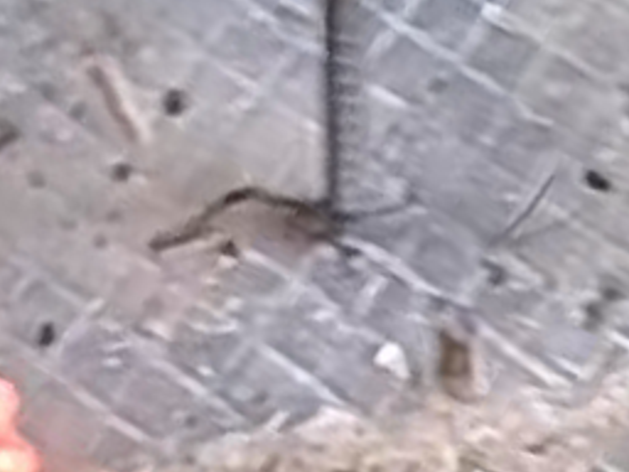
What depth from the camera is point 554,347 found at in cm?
56.2

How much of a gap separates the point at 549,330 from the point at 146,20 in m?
0.163

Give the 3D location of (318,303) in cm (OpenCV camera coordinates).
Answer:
(0.1, 2.1, 56.1)

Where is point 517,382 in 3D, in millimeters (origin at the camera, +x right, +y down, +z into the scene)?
(62, 45, 557)

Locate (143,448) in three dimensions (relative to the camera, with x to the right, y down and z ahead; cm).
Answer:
(-5.2, 6.5, 54.3)

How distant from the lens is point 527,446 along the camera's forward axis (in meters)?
0.551

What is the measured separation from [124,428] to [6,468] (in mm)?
53

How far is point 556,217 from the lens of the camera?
576 mm

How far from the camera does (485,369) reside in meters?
0.558

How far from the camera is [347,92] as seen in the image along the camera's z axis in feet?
1.649

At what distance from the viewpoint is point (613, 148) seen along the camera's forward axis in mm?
584

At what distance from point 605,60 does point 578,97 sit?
16 millimetres

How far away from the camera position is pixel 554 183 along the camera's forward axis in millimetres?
579

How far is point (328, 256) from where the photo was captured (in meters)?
0.566

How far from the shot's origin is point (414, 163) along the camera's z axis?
576mm

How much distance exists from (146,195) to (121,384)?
0.203ft
